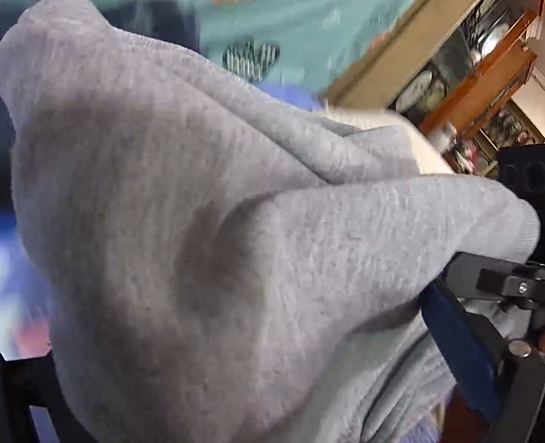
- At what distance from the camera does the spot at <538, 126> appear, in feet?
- Roughly 9.6 ft.
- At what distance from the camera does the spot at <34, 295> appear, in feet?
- Roughly 0.8 ft.
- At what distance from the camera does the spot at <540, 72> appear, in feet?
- Roughly 8.7 ft.
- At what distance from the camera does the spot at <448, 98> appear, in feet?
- Roughly 5.7 ft.
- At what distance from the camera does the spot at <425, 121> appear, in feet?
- Roughly 6.2 ft.
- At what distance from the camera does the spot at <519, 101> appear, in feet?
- Roughly 9.9 ft.
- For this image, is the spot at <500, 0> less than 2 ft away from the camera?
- No.
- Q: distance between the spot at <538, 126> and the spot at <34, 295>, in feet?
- Roughly 15.3 ft.
